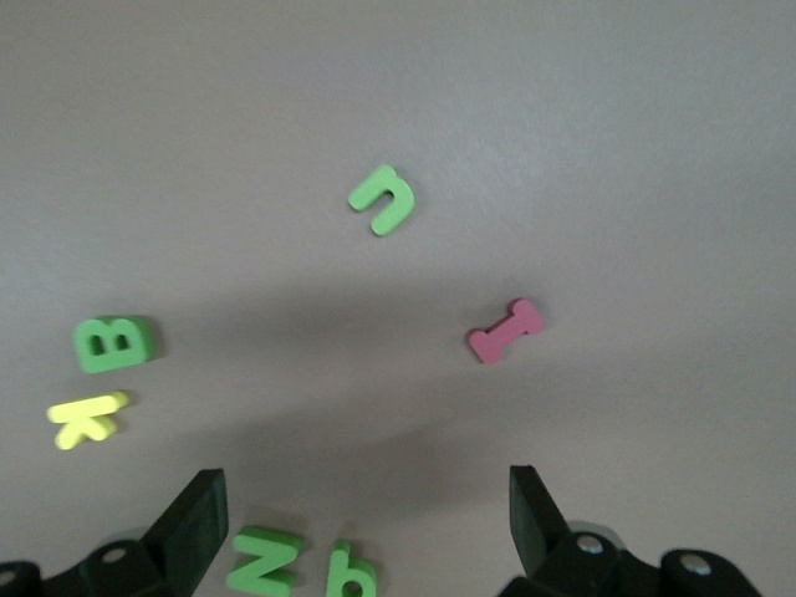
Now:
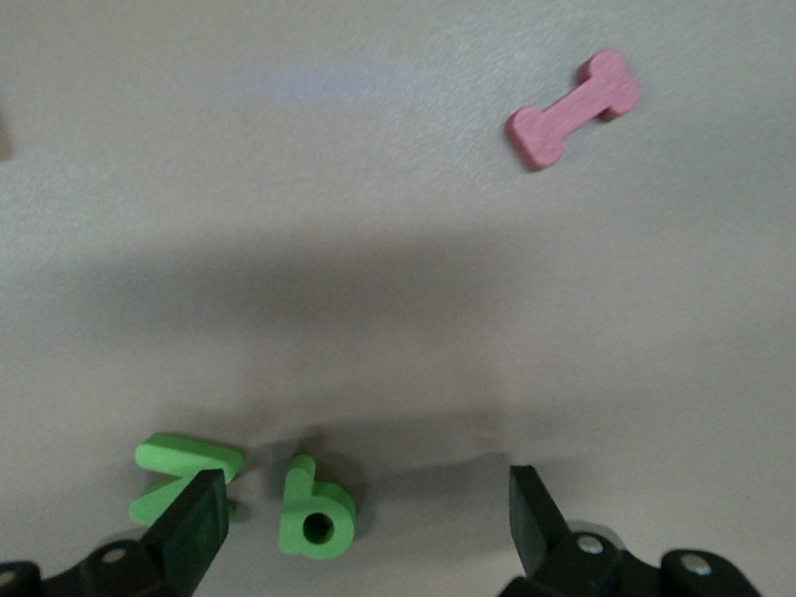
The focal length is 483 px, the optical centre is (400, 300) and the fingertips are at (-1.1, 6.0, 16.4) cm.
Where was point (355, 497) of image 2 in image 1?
[377, 568]
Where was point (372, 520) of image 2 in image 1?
[389, 584]
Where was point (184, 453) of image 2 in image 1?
[263, 539]
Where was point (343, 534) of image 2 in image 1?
[369, 594]
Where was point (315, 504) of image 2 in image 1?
[350, 574]
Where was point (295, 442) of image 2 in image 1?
[336, 530]
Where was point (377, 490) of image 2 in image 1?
[392, 563]
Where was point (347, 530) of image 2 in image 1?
[371, 592]
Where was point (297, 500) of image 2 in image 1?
[338, 572]
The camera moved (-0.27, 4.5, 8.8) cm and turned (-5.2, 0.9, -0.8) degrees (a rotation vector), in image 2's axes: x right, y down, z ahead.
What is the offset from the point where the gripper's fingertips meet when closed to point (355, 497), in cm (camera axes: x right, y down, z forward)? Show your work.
Same point in image 1: (377, 568)
Lens distortion: small, but there's too little parallax to triangulate reliably
Estimated depth ~ 15.9 cm
Right of the camera = (x - centre x) * depth / focal length = (355 - 400) * 15.9 / 483 = -1.5 cm
Down from the camera = (y - centre y) * depth / focal length = (497 - 300) * 15.9 / 483 = 6.5 cm
From the fingertips = (right, down, depth) - fingertips = (-1.5, 6.5, 15.9) - (-1.1, 6.0, 16.4) = (-0.4, 0.5, -0.5) cm
Is that point where the fingertips would close? yes
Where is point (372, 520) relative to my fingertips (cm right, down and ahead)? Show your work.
Same point in image 1: (389, 584)
Lens distortion: small
Corrected for the turn = (389, 584) rotated by (5.2, -0.9, 0.8) degrees = (379, 528)
Shift in y = 528 - 520 = 8 px, too small to triangulate
Estimated depth ~ 16.1 cm
Right of the camera = (x - centre x) * depth / focal length = (372 - 400) * 16.1 / 483 = -0.9 cm
Down from the camera = (y - centre y) * depth / focal length = (520 - 300) * 16.1 / 483 = 7.3 cm
From the fingertips = (right, down, depth) - fingertips = (-0.9, 7.3, 16.1) - (-1.1, 6.0, 16.4) = (0.2, 1.3, -0.3) cm
Is that point where the fingertips would close? maybe
